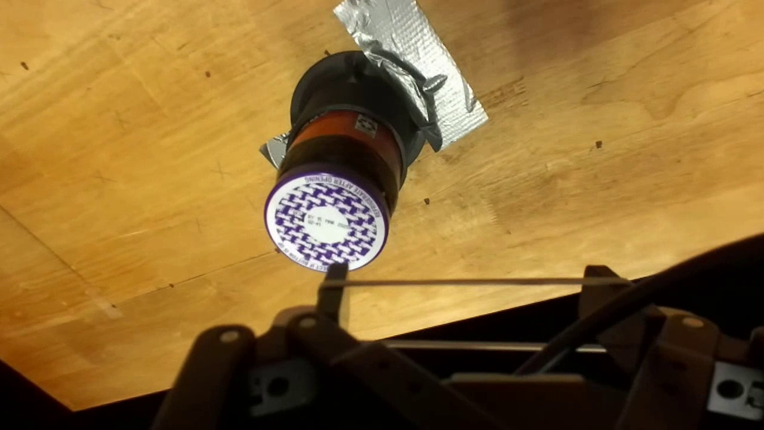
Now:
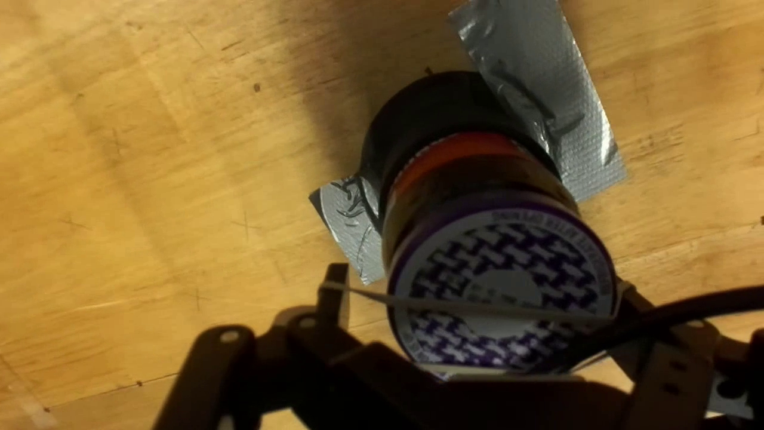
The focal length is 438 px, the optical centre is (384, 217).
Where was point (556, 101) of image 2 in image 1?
[423, 68]
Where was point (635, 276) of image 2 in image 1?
[508, 191]
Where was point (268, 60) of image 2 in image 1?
[211, 53]
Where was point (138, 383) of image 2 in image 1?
[171, 285]
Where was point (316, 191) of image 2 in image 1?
[264, 145]
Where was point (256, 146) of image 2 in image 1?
[216, 116]
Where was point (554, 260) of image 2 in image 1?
[346, 200]
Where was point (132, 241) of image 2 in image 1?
[145, 188]
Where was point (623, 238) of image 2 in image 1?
[493, 164]
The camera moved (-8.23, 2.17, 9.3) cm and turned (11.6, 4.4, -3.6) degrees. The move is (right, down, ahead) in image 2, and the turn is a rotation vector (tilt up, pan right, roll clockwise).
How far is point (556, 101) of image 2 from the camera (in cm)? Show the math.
Match in image 1: (423, 68)
Lens distortion: small
With the camera's turn undone = (423, 68) rotated by (-11.6, -4.4, 3.6) degrees = (394, 164)
Parallax in x = 394 - 556 = -162 px
Pixels from centre = 394 - 384 = 10 px
Depth = (focal length · move right - pixels from centre · move ahead) / parallax = (438 · (-8.23) - 10 · 9.3) / (-162) = (-3604.74 - 93) / (-162) = -3697.74 / (-162) = 22.8 cm
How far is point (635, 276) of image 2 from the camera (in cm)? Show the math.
Match in image 1: (508, 191)
Lens distortion: small
With the camera's turn undone = (508, 191) rotated by (-11.6, -4.4, 3.6) degrees = (472, 287)
Parallax in x = 472 - 635 = -163 px
Pixels from centre = 472 - 384 = 88 px
Depth = (focal length · move right - pixels from centre · move ahead) / parallax = (438 · (-8.23) - 88 · 9.3) / (-163) = (-3604.74 - 818.4) / (-163) = -4423.14 / (-163) = 27.1 cm
